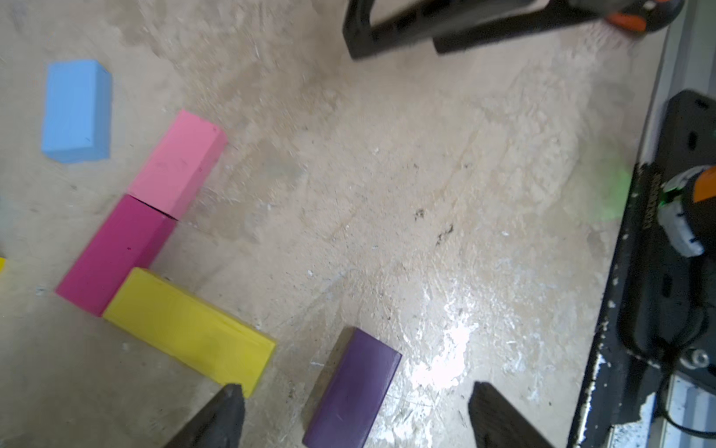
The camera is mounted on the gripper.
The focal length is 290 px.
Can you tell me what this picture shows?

Several colourful rectangular blocks lie on a worn, mottled surface, with dark gripper fingers at the bottom edge and black mechanical equipment at the top and right.

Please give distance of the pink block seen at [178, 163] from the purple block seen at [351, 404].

Around 0.165 m

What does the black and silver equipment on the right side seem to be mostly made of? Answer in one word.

Metal

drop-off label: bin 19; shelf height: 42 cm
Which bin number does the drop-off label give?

Bin 19

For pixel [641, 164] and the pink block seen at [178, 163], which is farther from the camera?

Pixel [641, 164]

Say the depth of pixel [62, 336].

Around 0.166 m

